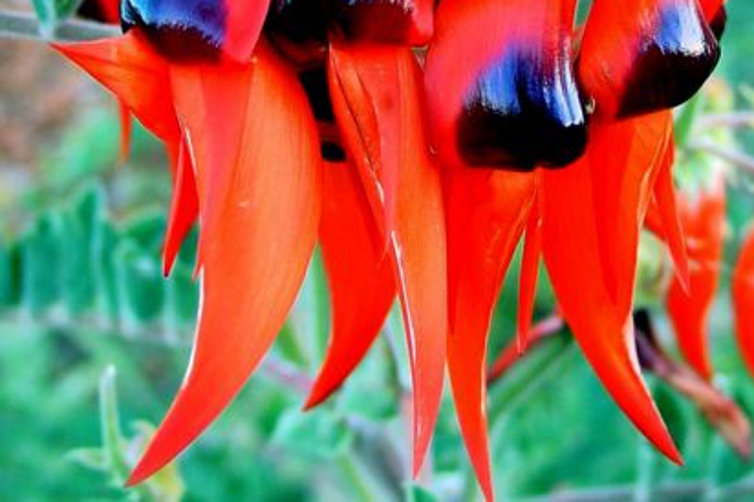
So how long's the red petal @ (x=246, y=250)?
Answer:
4.8cm, roughly.
